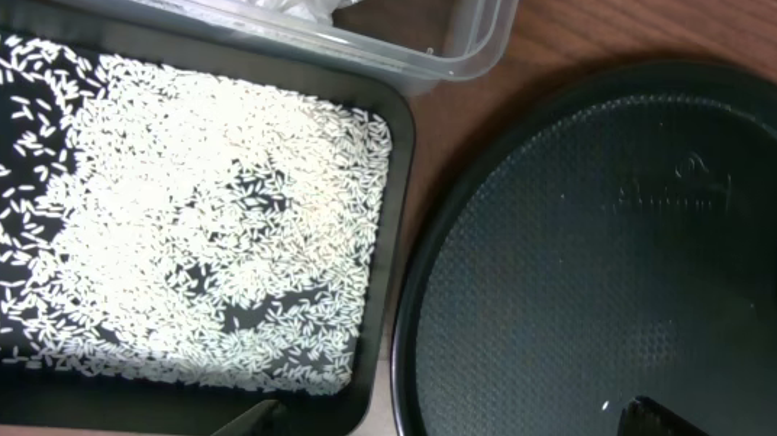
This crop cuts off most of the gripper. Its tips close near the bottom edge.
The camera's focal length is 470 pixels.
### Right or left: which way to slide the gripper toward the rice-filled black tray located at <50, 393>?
left

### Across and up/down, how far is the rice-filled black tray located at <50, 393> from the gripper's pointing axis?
20.9 cm to the left, then 9.6 cm down

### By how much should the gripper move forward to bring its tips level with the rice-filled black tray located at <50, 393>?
11.2 cm

